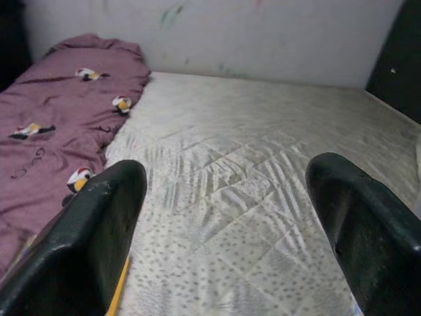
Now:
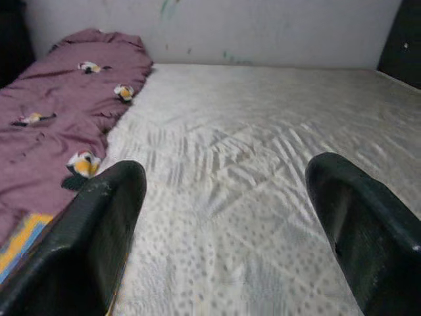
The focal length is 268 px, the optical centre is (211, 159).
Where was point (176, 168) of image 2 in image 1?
[172, 188]
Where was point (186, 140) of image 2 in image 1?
[182, 159]
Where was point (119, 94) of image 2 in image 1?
[117, 106]
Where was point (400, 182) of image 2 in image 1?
hidden
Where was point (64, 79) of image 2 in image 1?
[63, 86]
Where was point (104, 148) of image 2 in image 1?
[103, 164]
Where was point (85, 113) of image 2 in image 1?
[83, 126]
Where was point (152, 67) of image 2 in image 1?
[150, 76]
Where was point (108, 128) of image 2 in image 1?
[106, 143]
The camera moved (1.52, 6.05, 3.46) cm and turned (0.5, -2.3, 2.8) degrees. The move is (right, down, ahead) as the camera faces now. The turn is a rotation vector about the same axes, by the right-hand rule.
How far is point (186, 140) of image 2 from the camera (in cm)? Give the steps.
In image 1: (182, 159)
Lens distortion: small
Without the rotation = (182, 159) rotated by (-0.5, 2.3, -2.8) degrees = (193, 162)
Shift in y = 162 - 140 = 22 px
Pixels from centre = 162 - 159 = 3 px
Depth = (focal length * move down - pixels from centre * move ahead) / shift = (268 * 6.05 - 3 * 3.46) / 22 = (1621.4 - 10.38) / 22 = 1611.02 / 22 = 73.2 cm
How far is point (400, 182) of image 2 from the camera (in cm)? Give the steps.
In image 1: hidden, so can't triangulate
Depth by eye ~ 60.1 cm
